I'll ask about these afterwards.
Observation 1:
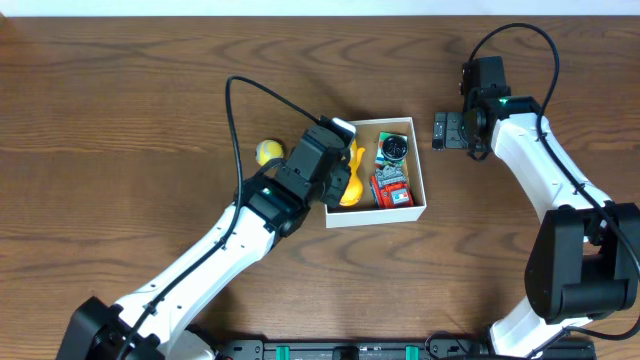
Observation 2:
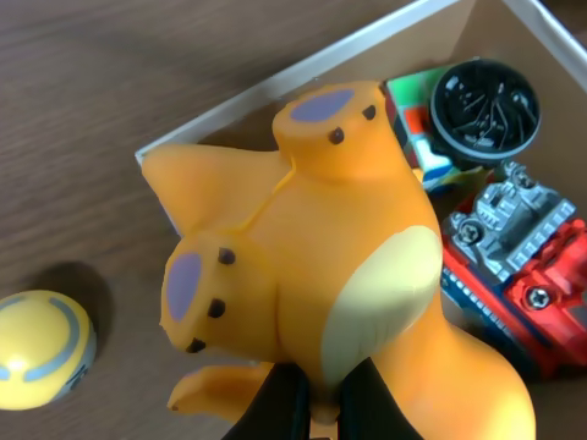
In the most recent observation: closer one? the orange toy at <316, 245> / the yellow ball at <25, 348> the orange toy
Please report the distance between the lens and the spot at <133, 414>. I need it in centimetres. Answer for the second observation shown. 23.3 cm
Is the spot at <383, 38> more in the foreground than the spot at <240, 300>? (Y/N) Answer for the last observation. N
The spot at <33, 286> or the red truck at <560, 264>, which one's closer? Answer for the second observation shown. the red truck at <560, 264>
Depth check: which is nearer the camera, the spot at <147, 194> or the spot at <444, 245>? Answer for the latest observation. the spot at <444, 245>
